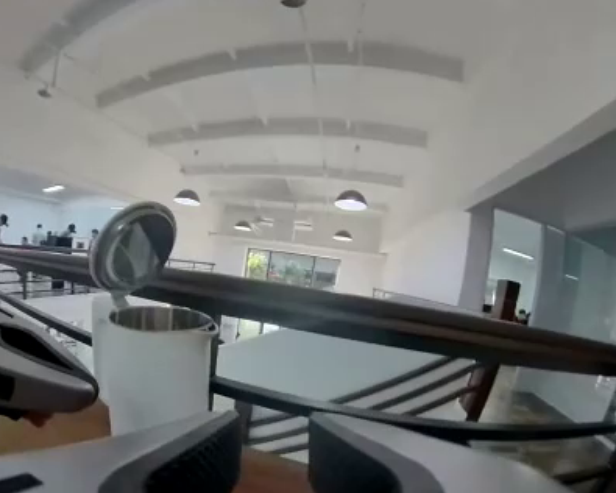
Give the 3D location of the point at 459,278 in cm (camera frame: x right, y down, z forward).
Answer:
(193.3, 33.4, 278.2)

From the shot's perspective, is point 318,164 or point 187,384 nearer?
point 187,384

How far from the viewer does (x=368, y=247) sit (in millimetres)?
6281

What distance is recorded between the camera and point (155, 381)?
0.599 ft

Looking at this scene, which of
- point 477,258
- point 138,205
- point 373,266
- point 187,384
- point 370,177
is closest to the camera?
point 187,384

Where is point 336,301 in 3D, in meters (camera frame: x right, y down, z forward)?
(0.049, 0.093, 0.393)

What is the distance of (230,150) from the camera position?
196.67 inches

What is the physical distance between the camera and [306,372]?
1860mm

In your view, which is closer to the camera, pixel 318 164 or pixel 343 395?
pixel 343 395

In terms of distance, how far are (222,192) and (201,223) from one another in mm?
1016

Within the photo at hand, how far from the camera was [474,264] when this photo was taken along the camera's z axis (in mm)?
2714

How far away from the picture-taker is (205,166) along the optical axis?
5670mm

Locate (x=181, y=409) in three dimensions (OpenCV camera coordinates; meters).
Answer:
(-0.140, 0.179, 0.196)

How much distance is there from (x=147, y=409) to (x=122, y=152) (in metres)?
5.78

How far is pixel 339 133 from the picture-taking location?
4.12 metres

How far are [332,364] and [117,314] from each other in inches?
75.34

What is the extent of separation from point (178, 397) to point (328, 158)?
5262mm

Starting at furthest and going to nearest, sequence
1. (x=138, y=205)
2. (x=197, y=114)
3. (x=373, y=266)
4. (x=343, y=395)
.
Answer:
(x=373, y=266) → (x=197, y=114) → (x=343, y=395) → (x=138, y=205)

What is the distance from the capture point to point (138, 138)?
425.9 cm

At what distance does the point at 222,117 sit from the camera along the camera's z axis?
161.77 inches

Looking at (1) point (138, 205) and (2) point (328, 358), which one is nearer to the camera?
(1) point (138, 205)

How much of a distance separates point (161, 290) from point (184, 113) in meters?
4.73

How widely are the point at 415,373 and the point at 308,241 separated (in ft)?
16.15
